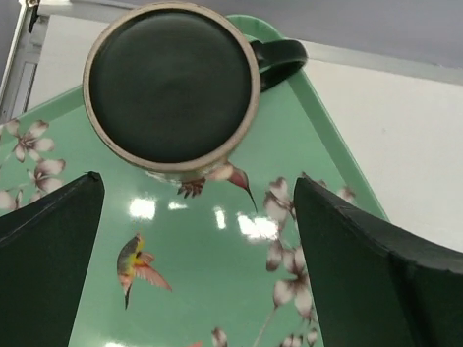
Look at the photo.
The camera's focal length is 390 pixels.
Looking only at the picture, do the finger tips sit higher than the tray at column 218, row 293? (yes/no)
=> Yes
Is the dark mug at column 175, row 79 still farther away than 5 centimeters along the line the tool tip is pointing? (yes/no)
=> Yes
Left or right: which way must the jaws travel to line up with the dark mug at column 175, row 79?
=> Left
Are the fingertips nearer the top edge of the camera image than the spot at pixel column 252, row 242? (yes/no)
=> Yes
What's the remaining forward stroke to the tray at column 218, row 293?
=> 2.0 centimeters
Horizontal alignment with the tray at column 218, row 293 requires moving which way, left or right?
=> Right
